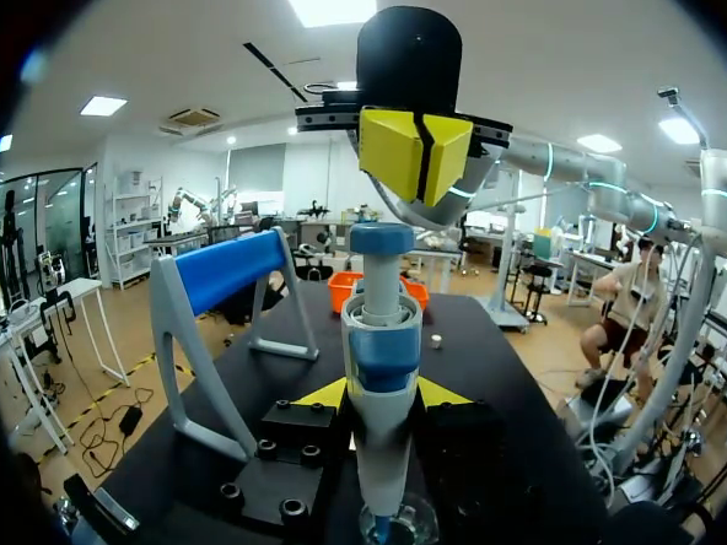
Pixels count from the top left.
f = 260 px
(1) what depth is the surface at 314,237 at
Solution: Around 4269 mm
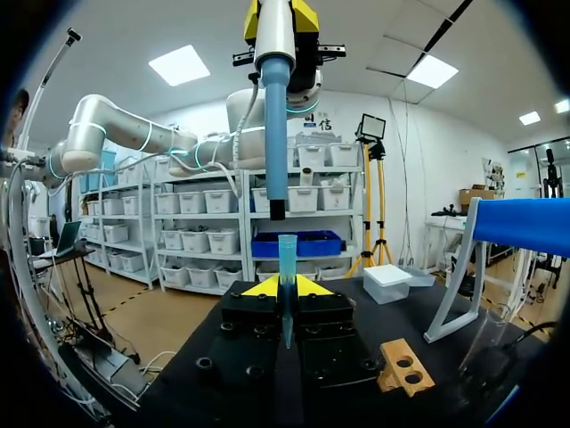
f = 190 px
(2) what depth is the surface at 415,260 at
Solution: Around 2245 mm
